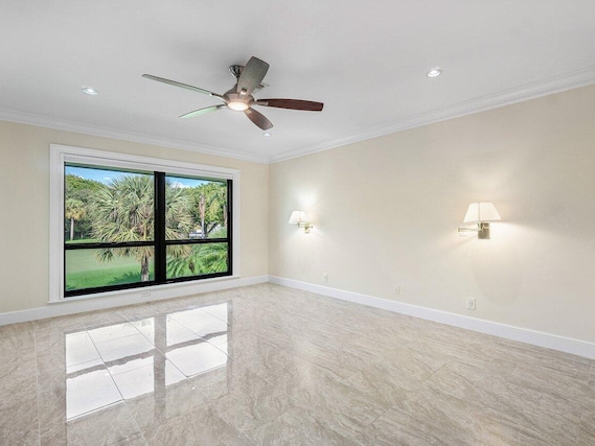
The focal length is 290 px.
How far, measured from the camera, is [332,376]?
2.49m

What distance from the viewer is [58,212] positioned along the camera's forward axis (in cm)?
413

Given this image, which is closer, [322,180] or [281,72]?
[281,72]

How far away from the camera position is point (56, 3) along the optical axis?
1.95 meters

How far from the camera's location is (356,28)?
216cm

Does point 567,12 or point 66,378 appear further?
point 66,378

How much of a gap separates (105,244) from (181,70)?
10.3ft

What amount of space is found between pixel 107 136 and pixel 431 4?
15.0ft

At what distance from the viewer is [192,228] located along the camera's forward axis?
5.54 m

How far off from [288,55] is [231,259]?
4240mm

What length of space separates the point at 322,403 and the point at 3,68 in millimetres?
4022

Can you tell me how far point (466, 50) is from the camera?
2.42 meters

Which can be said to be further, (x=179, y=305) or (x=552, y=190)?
(x=179, y=305)

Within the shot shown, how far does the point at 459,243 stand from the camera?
3.60 meters

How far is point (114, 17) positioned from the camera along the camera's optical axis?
2076 millimetres

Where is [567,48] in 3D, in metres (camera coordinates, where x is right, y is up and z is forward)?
(2.23, 1.44, 2.39)

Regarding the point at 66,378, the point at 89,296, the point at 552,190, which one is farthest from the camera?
the point at 89,296

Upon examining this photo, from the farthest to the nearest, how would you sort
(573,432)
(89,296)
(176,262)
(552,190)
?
(176,262)
(89,296)
(552,190)
(573,432)

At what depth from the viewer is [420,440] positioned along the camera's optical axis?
5.76 feet

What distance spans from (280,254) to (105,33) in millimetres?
4523

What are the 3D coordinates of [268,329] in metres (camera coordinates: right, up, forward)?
(-0.35, -1.30, 3.59)

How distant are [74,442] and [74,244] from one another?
336 cm

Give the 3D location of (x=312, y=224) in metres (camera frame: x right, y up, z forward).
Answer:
(0.27, -0.02, 5.47)
